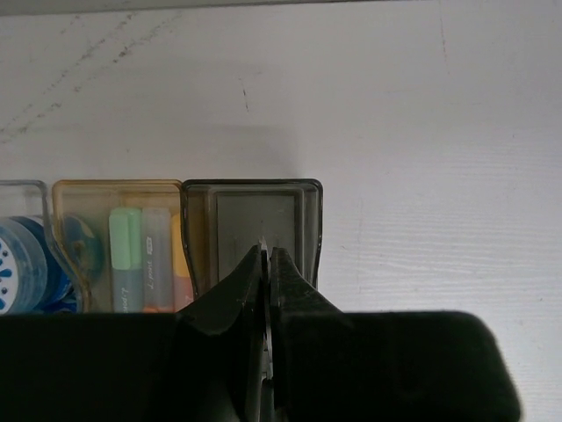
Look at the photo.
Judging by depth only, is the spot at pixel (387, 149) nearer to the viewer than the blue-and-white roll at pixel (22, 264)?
No

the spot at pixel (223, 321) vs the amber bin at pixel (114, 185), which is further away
amber bin at pixel (114, 185)

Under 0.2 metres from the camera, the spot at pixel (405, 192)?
No

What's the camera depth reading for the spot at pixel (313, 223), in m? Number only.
0.202

